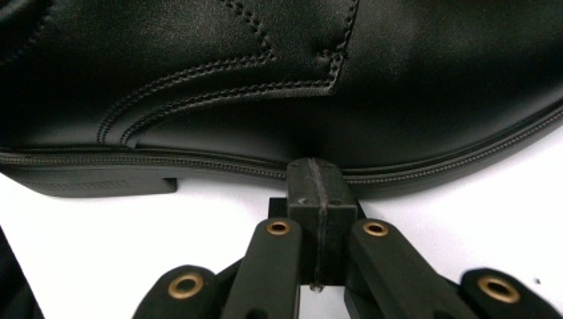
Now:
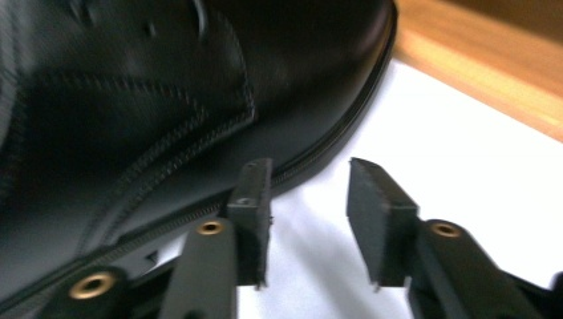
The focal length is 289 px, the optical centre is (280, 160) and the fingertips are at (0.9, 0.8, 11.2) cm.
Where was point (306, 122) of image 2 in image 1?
out of view
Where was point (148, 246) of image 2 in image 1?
[163, 20]
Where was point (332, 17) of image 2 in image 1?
out of view
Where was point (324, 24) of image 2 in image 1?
out of view
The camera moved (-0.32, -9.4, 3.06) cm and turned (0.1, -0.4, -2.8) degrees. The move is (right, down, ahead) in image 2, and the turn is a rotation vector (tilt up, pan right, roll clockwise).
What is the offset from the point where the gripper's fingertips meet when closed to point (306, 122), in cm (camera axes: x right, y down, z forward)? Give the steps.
In image 1: out of view, so can't triangulate
Estimated depth ≈ 13.7 cm
Right of the camera = (x − centre x) × depth / focal length = (306 − 280) × 13.7 / 289 = 1.2 cm
Down from the camera = (y − centre y) × depth / focal length = (122 − 160) × 13.7 / 289 = -1.8 cm
Offset = (right, down, depth) − fingertips = (1.2, -1.8, 13.7) − (0.9, 0.8, 11.2) = (0.3, -2.6, 2.5) cm
Between the fingers? no
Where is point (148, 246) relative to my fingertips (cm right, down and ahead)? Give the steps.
In image 1: (163, 20)
Lens distortion: small
With the camera's turn undone = (163, 20) rotated by (-0.1, 0.4, 2.8) degrees = (172, 16)
Shift in y = 16 − 246 = -230 px
Pixels from centre = 16 − 160 = -144 px
Depth = (focal length × move down − pixels from centre × move ahead) / shift = (289 × (-9.4) − (-144) × 3.06) / (-230) = (-2716.6 − (-440.64)) / (-230) = -2275.96 / (-230) = 9.9 cm
Right of the camera = (x − centre x) × depth / focal length = (148 − 280) × 9.9 / 289 = -4.5 cm
Down from the camera = (y − centre y) × depth / focal length = (246 − 160) × 9.9 / 289 = 2.9 cm
Offset = (right, down, depth) − fingertips = (-4.5, 2.9, 9.9) − (0.9, 0.8, 11.2) = (-5.4, 2.1, -1.3) cm
Between the fingers? no
